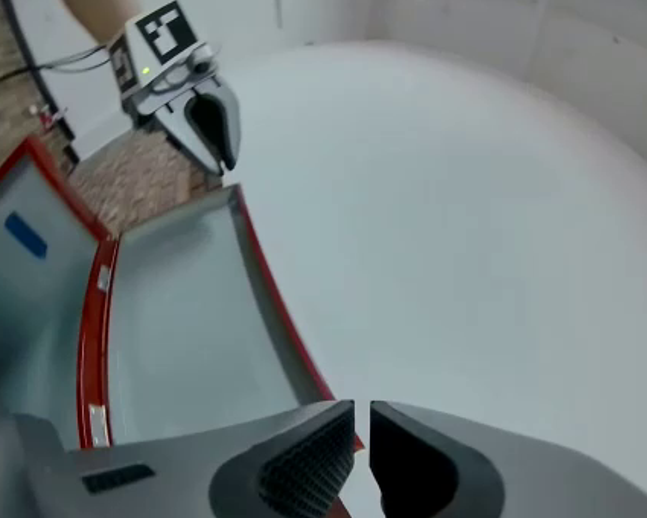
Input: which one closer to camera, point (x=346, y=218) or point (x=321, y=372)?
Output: point (x=321, y=372)
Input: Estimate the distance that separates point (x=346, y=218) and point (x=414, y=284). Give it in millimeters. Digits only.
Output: 131
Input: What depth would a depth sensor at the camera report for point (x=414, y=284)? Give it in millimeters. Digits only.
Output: 237
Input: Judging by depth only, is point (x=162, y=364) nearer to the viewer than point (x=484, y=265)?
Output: Yes
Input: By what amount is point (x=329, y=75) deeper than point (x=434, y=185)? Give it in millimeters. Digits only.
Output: 513
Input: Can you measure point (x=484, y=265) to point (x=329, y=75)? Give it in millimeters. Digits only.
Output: 1008
